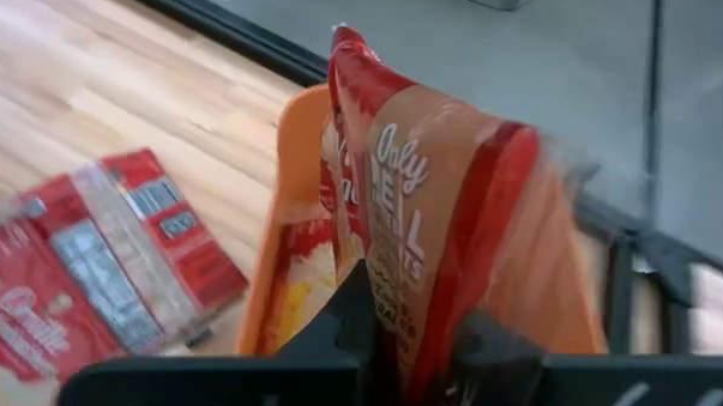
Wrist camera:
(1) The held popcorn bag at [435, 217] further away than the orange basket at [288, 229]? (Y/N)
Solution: N
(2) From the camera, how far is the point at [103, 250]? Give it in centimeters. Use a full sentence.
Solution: Along the camera's viewing axis, the point at [103, 250] is 28 cm out.
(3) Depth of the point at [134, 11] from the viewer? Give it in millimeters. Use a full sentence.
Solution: The depth of the point at [134, 11] is 448 mm.
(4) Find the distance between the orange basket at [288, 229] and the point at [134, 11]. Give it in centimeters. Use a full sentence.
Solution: A straight line from the orange basket at [288, 229] to the point at [134, 11] would be 37 cm long.
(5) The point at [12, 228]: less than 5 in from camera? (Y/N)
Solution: N
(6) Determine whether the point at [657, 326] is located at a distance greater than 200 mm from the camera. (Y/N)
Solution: Y
